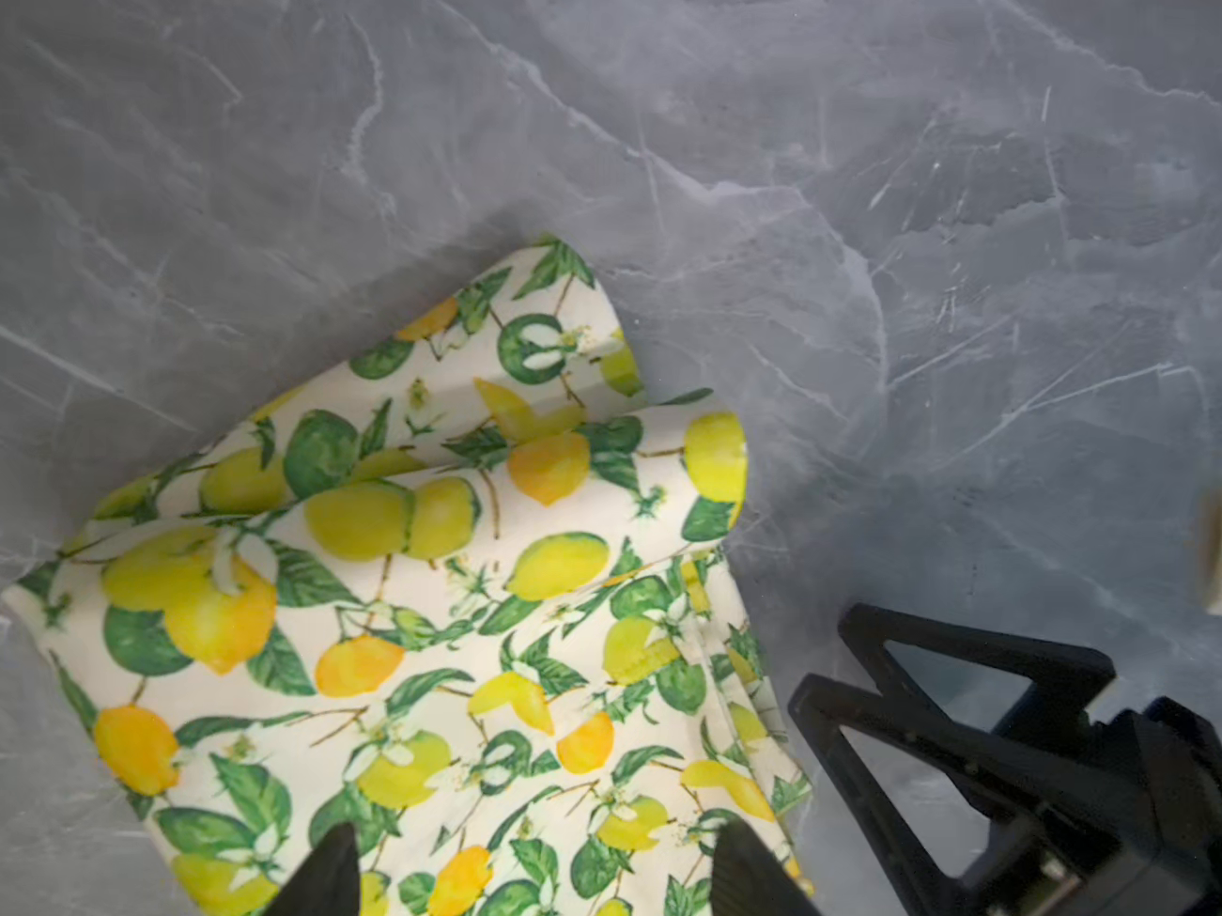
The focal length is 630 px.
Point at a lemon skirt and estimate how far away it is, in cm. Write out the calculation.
Location: (397, 621)
Edge pixels: (177, 876), (726, 533)
Size in pixels = sqrt((726 - 177)^2 + (876 - 533)^2) = 647 px
True size: about 15.9 cm
Distance = focal length * true size / size in pixels = 630 * 15.9 / 647 = 15.5 cm
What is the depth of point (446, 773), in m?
0.176
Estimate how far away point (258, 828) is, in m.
0.152
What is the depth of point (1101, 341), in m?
0.271
